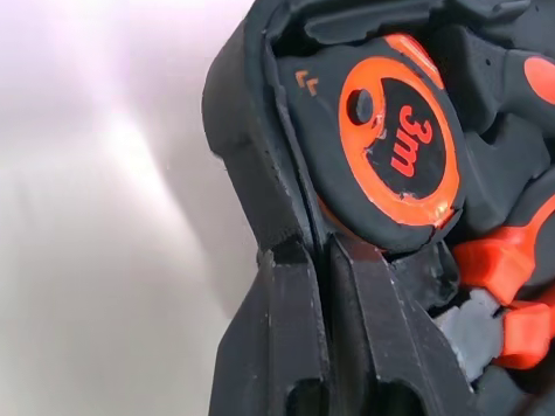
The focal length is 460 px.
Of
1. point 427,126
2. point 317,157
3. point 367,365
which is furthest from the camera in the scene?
point 427,126

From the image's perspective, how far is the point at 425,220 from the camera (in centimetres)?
12.0

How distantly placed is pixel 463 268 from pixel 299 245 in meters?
0.067

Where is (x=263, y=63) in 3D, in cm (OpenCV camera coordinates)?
(-0.3, -3.1, 10.0)

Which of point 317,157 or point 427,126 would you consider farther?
point 427,126

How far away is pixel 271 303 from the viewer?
70mm

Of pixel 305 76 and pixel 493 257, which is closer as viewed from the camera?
pixel 305 76

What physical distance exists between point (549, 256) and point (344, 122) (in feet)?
0.311

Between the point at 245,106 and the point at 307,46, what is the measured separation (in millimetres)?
27

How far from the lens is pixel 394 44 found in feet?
0.426

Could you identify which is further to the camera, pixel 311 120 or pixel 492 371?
pixel 492 371

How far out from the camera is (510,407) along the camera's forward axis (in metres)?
0.131

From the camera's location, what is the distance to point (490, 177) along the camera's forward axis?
0.469 feet

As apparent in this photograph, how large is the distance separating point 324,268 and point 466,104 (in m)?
0.090

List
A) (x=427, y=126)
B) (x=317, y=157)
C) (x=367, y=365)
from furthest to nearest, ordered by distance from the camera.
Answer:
(x=427, y=126)
(x=317, y=157)
(x=367, y=365)

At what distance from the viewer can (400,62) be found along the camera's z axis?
128 millimetres

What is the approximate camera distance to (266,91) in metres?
0.098

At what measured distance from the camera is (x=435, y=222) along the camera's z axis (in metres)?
0.122

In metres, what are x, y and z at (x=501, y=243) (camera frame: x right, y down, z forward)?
(0.066, 0.011, 0.135)

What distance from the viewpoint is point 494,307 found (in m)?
0.131

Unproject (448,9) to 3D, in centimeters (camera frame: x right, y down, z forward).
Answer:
(5.3, -6.2, 14.4)

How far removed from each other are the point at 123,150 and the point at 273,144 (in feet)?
0.304
